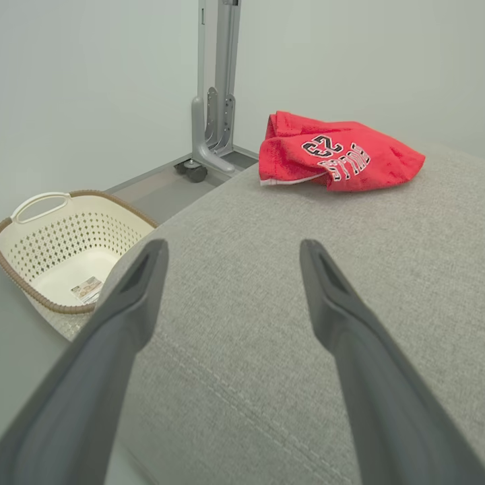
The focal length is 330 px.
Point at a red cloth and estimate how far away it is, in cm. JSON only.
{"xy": [342, 155], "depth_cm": 32.2}
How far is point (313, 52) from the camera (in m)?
0.83
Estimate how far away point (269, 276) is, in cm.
25.9
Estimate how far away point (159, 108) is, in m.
0.86
